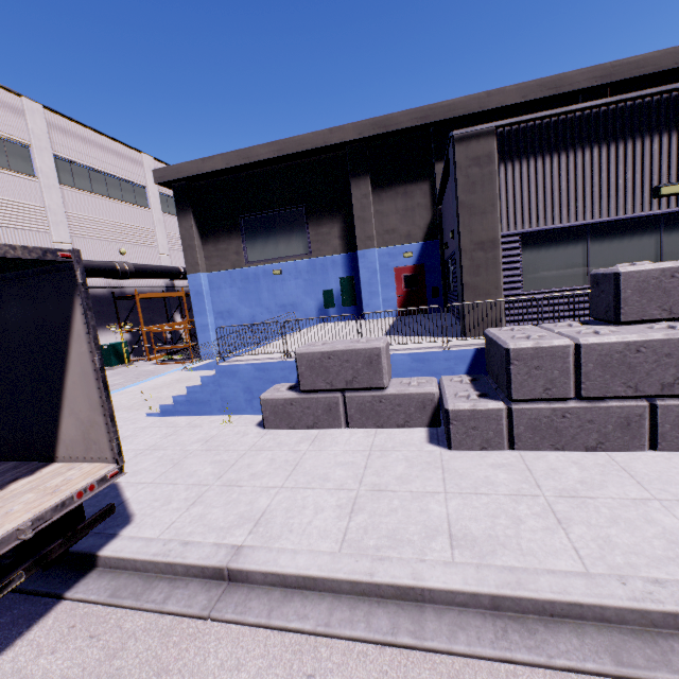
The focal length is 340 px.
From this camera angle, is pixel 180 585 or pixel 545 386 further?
pixel 545 386

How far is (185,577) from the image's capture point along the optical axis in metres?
4.04

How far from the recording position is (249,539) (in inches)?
169

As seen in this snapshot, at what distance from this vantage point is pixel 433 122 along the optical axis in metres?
15.1

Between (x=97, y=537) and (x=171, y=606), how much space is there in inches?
70.1

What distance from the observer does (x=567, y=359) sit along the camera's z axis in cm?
529

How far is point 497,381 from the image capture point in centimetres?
634

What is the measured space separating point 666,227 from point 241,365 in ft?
35.2

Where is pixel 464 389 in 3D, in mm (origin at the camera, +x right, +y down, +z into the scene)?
(2401, 971, 6539)

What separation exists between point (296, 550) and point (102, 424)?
9.63ft

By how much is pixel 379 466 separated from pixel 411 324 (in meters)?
8.52

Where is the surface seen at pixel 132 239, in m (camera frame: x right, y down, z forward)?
(-14.77, -7.14, 24.17)

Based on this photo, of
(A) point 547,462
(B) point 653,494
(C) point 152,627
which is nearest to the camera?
(C) point 152,627

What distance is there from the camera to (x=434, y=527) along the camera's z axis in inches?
163

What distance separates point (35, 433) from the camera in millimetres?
4695

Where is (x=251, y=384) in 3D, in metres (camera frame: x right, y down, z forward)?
(-2.30, 1.18, 8.91)

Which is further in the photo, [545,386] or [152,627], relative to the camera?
[545,386]

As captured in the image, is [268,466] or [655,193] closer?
[268,466]

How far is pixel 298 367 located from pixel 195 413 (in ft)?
13.1

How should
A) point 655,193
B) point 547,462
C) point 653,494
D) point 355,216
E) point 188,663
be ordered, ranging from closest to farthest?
point 188,663
point 653,494
point 547,462
point 655,193
point 355,216

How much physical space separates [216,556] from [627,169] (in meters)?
11.0

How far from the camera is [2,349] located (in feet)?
15.0

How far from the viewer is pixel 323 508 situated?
4742 mm
